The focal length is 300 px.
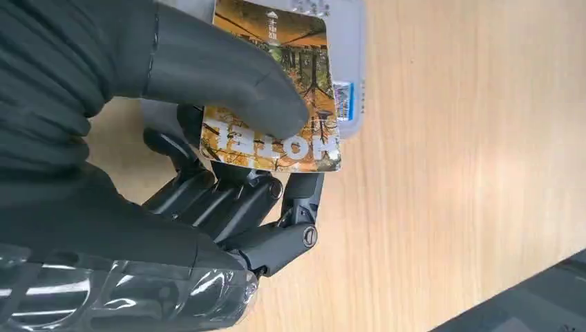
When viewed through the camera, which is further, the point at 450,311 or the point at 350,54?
the point at 450,311

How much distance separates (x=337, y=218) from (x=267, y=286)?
0.208 ft

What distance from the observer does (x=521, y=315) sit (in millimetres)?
1110

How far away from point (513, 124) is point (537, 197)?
0.319ft

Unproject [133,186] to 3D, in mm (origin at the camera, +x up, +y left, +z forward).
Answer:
(-9, 82, 153)

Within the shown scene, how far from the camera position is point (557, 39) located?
11.64 inches

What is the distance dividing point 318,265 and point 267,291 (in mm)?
39

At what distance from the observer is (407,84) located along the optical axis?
21.5 cm

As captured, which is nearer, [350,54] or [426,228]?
[350,54]

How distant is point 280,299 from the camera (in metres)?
0.19

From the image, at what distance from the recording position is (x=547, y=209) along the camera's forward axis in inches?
12.99

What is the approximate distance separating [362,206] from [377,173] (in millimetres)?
26

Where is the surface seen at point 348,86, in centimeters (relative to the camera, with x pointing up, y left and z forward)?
(4.7, -3.1, 17.0)

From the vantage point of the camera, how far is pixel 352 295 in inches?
8.55

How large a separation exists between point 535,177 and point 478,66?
0.491ft

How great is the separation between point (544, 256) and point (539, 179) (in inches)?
3.88

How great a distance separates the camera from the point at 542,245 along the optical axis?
0.34m

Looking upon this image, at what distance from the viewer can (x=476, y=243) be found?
276 mm

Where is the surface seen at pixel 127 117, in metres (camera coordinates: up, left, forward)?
(0.025, 0.082, 0.147)

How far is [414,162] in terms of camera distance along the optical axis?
22.7 centimetres
